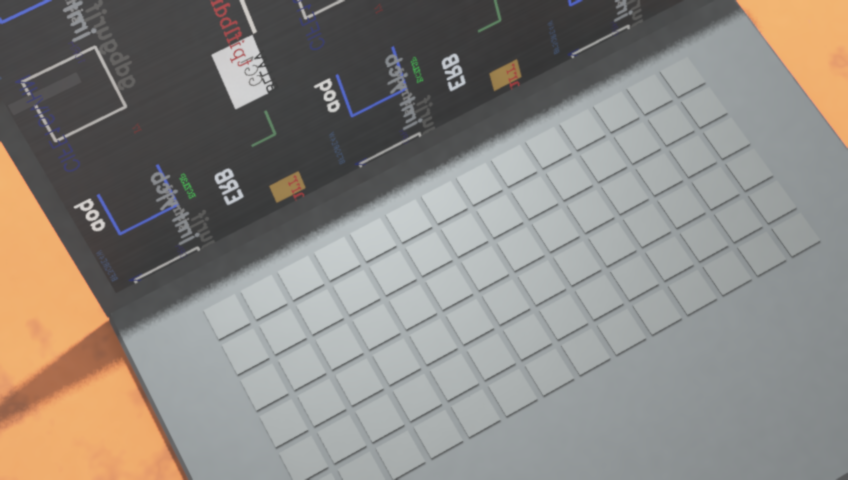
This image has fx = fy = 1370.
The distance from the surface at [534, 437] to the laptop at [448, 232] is 104 millimeters.
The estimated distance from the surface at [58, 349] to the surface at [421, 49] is 217 millimeters.
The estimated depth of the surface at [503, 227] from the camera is 639 millimeters.
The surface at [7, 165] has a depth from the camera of 671 millimeters.
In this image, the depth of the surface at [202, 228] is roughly 624 millimeters.
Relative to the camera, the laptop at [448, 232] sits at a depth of 639 millimeters.
